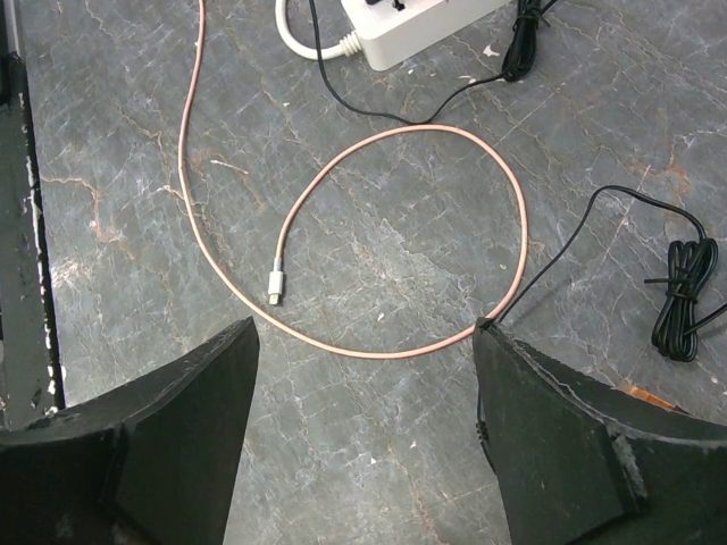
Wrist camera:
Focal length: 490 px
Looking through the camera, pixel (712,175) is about 256 mm away.
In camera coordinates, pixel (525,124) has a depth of 293 mm.
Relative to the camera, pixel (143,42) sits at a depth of 404 mm.
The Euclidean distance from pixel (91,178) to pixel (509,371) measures 375 mm.
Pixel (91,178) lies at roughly 380 mm from the camera.
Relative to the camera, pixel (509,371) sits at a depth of 110 mm.
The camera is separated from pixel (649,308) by 248 mm.
